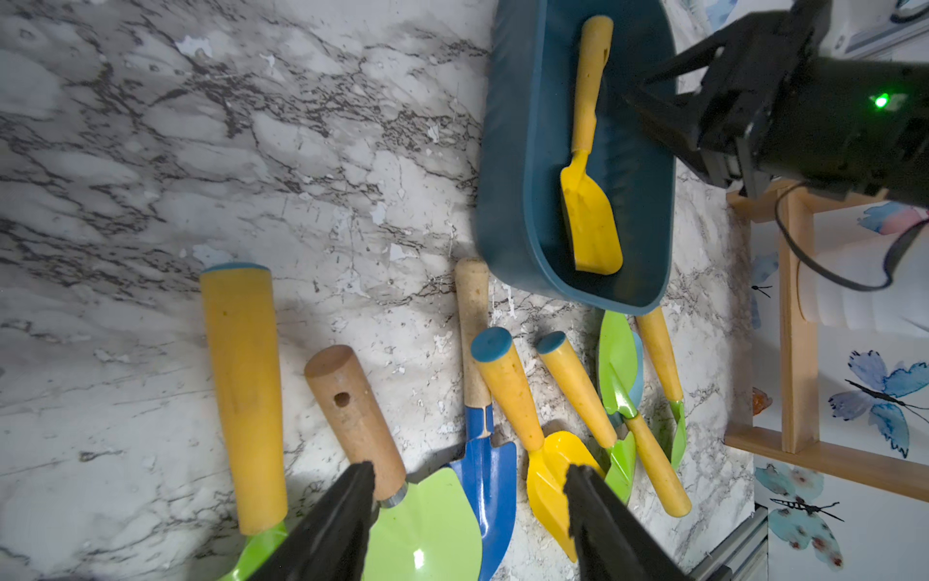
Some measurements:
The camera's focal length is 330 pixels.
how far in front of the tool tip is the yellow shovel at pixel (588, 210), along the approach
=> ~8.3 inches.
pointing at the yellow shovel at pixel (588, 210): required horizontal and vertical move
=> 4.0 inches right and 1.0 inches up.
